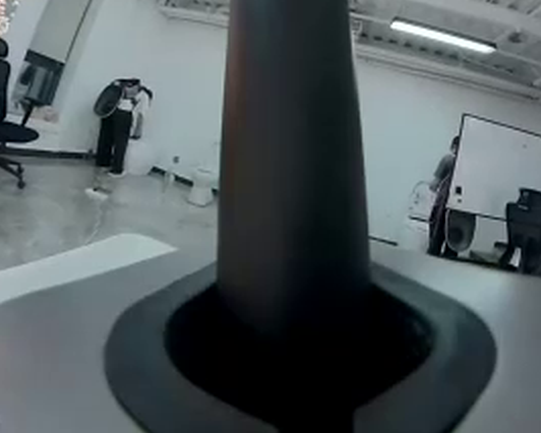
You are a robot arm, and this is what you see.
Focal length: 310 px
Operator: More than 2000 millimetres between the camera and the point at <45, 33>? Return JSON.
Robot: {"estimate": true}
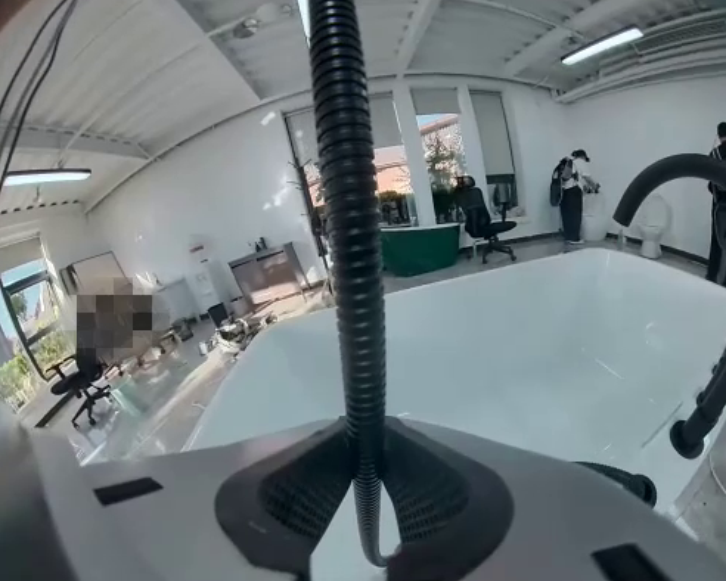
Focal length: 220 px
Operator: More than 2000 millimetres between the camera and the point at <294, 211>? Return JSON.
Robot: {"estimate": true}
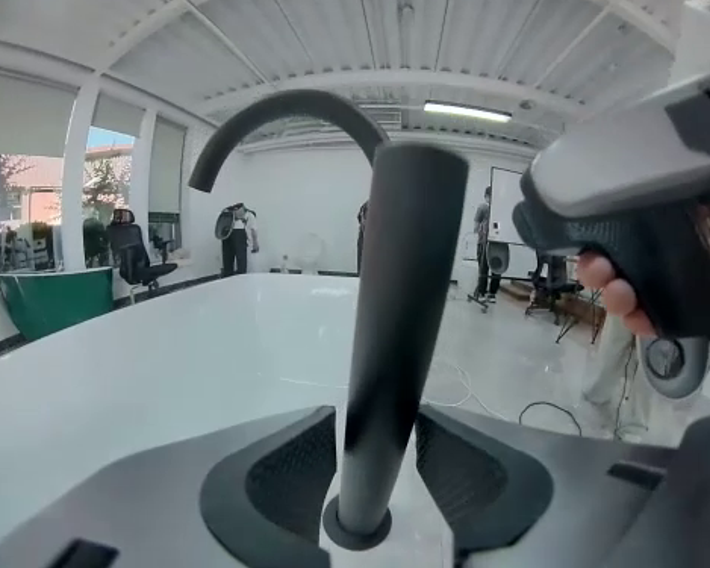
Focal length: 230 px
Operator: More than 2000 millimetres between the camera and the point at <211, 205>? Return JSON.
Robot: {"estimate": true}
